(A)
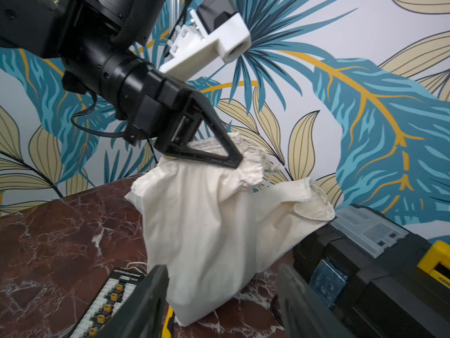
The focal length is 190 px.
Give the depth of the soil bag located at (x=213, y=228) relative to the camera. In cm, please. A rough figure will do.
In this image, the depth of the soil bag located at (x=213, y=228) is roughly 21 cm.

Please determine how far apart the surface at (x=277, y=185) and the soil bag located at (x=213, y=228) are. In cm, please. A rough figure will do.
In the real scene, the surface at (x=277, y=185) and the soil bag located at (x=213, y=228) are separated by 19 cm, point to point.

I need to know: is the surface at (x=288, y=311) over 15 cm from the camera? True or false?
False.

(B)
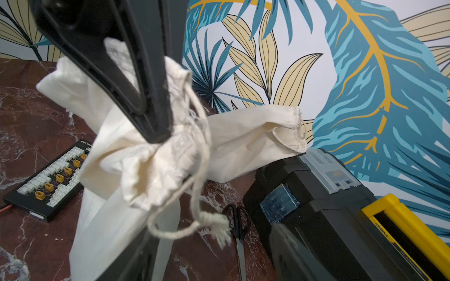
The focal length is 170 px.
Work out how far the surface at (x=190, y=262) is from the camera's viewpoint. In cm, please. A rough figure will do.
In this image, the depth of the surface at (x=190, y=262) is roughly 30 cm.

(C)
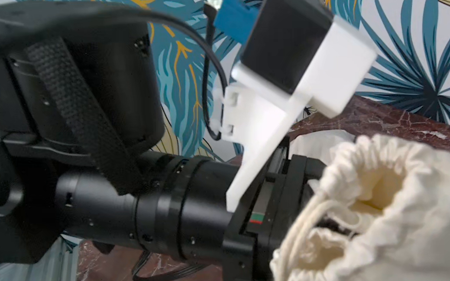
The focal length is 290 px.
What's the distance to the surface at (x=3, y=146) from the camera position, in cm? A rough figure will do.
The estimated depth of the surface at (x=3, y=146) from the camera is 16 cm.

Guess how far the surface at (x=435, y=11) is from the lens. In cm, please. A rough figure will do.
The range from the camera to the surface at (x=435, y=11) is 45 cm.

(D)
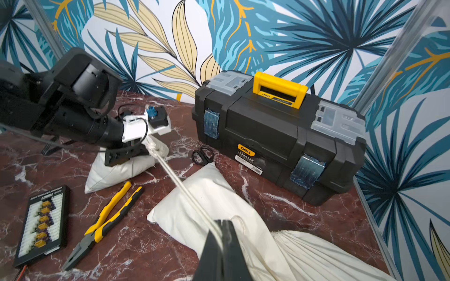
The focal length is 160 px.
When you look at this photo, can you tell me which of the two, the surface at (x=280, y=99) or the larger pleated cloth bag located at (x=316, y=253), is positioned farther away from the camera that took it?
For the surface at (x=280, y=99) versus the larger pleated cloth bag located at (x=316, y=253), the deeper object is the surface at (x=280, y=99).

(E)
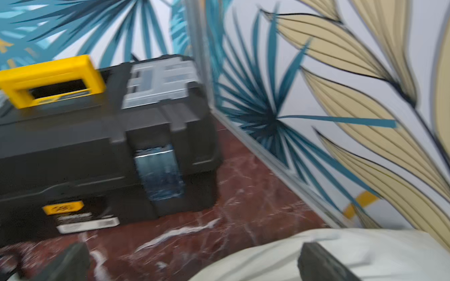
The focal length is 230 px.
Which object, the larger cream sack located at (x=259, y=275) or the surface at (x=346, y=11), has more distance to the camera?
For the larger cream sack located at (x=259, y=275) versus the surface at (x=346, y=11), the deeper object is the surface at (x=346, y=11).

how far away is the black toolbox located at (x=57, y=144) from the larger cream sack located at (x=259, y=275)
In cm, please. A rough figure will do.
The larger cream sack located at (x=259, y=275) and the black toolbox located at (x=57, y=144) are 25 cm apart.

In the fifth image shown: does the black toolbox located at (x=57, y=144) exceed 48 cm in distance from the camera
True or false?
False.

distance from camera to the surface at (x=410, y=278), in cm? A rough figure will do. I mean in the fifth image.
The scene depth at the surface at (x=410, y=278) is 22 cm.

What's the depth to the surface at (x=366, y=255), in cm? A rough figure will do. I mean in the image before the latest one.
The camera is separated from the surface at (x=366, y=255) by 34 cm.

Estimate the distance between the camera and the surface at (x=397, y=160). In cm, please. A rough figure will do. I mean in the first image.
Seen from the camera, the surface at (x=397, y=160) lies at a depth of 44 cm.

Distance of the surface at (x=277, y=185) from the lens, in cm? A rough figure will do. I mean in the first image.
The scene depth at the surface at (x=277, y=185) is 36 cm.

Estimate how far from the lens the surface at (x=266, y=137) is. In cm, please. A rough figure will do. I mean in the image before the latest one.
From the lens, the surface at (x=266, y=137) is about 37 cm away.

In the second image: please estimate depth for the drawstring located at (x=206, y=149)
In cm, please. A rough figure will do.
In camera coordinates, the drawstring located at (x=206, y=149) has a depth of 7 cm.

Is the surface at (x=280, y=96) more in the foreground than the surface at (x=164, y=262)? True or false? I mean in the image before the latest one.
False.

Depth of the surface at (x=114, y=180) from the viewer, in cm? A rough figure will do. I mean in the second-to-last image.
The depth of the surface at (x=114, y=180) is 38 cm.

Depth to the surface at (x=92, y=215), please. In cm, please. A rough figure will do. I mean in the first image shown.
The image puts the surface at (x=92, y=215) at a depth of 54 cm.

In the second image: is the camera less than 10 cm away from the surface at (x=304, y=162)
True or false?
False.

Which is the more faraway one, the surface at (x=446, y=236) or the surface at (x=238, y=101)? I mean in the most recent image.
When the surface at (x=446, y=236) and the surface at (x=238, y=101) are compared by camera distance, the farther is the surface at (x=238, y=101).

